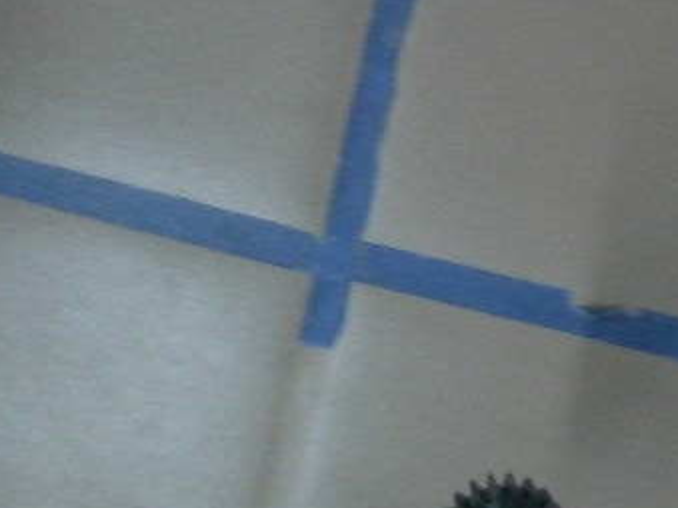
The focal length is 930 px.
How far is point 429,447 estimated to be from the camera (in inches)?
8.70

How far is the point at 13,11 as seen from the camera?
227 mm

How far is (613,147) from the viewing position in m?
0.207

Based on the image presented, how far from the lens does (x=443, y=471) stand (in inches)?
8.70

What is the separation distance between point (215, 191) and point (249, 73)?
2.9cm

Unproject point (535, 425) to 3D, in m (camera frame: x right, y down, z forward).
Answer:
(0.046, 0.040, 0.217)

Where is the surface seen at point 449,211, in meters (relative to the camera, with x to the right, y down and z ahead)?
(0.026, -0.010, 0.215)

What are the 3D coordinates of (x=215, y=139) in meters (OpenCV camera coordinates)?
(-0.029, -0.027, 0.222)

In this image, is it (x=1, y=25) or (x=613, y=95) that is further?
(x=1, y=25)

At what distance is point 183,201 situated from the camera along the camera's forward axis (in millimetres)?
224

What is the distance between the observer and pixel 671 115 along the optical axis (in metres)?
0.205

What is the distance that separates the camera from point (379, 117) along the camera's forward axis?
215 mm

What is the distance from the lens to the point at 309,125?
0.218m

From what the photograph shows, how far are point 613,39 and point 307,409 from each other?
0.367 ft

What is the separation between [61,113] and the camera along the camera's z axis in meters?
0.227

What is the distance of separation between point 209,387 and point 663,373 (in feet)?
0.353

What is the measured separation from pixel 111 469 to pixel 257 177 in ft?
0.263

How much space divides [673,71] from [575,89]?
0.022m

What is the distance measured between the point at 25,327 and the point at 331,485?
83 millimetres
